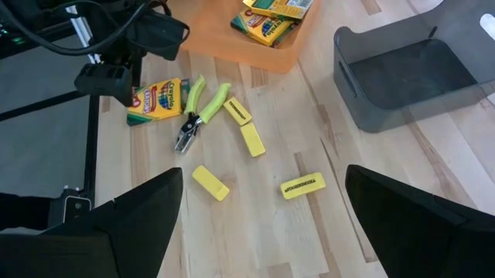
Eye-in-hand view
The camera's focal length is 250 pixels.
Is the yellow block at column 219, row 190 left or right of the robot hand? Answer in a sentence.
In this image, the yellow block at column 219, row 190 sits on the gripper's left.

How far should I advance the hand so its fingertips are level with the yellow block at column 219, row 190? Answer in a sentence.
Measured along the approach axis, the fingertips are short of the yellow block at column 219, row 190 by 20.9 cm.

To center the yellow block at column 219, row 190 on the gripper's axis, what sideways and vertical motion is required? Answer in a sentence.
In gripper coordinates, pointing the fingers straight at the yellow block at column 219, row 190 calls for a shift of 5.0 cm to the left and 13.6 cm down.

